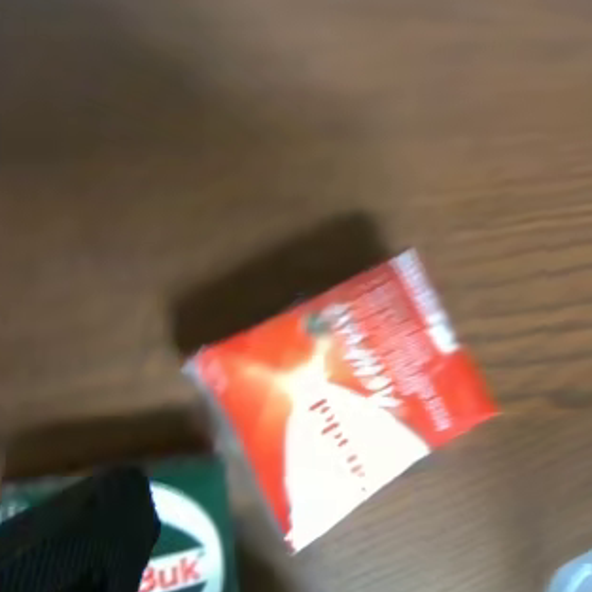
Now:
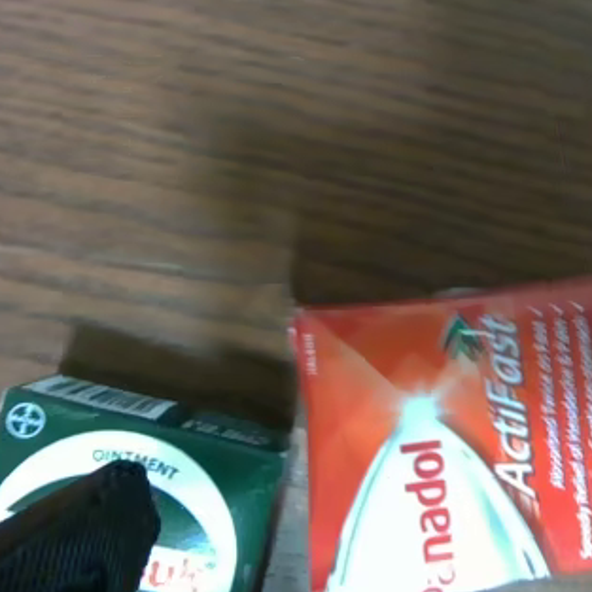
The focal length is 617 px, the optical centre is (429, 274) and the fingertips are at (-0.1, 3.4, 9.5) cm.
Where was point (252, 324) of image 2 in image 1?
[151, 385]
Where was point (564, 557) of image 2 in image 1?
[433, 435]
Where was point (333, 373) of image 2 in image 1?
[241, 381]
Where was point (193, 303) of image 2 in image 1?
[98, 388]
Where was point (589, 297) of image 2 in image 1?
[385, 270]
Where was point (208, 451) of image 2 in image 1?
[170, 471]
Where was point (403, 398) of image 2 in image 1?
[293, 378]
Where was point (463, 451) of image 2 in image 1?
[344, 397]
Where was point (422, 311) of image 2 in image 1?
[282, 319]
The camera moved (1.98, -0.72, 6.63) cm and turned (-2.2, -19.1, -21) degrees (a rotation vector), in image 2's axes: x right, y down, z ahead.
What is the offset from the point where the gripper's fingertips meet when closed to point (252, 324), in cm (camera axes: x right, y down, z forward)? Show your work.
Match in image 1: (151, 385)
Lens distortion: small
With the camera's turn undone = (151, 385) rotated by (2.2, 19.1, 21) degrees = (355, 291)
Shift in x = 355 - 252 = 103 px
Pixels from centre = 355 - 429 = -74 px
Depth = (focal length × move right - pixels from centre × move ahead) / shift = (617 × 1.98 - (-74) × 6.63) / 103 = (1221.66 - (-490.62)) / 103 = 1712.28 / 103 = 16.6 cm
Right of the camera = (x - centre x) × depth / focal length = (252 - 429) × 16.6 / 617 = -4.8 cm
Down from the camera = (y - centre y) × depth / focal length = (324 - 274) × 16.6 / 617 = 1.3 cm
Offset = (right, down, depth) - fingertips = (-4.8, 1.3, 16.6) - (-0.1, 3.4, 9.5) = (-4.7, -2.1, 7.1) cm
Between the fingers? no
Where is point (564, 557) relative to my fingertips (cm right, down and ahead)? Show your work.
Match in image 1: (433, 435)
Lens distortion: small
With the camera's turn undone = (433, 435) rotated by (2.2, 19.1, 21) degrees = (583, 445)
Shift in y = 445 - 557 = -112 px
Pixels from centre = 445 - 274 = 171 px
Depth = (focal length × move down - pixels from centre × move ahead) / shift = (617 × (-0.72) - 171 × 6.63) / (-112) = (-444.24 - 1133.73) / (-112) = -1577.97 / (-112) = 14.1 cm
Right of the camera = (x - centre x) × depth / focal length = (564 - 429) × 14.1 / 617 = 3.1 cm
Down from the camera = (y - centre y) × depth / focal length = (557 - 274) × 14.1 / 617 = 6.5 cm
Offset = (right, down, depth) - fingertips = (3.1, 6.5, 14.1) - (-0.1, 3.4, 9.5) = (3.2, 3.1, 4.6) cm
Between the fingers? no
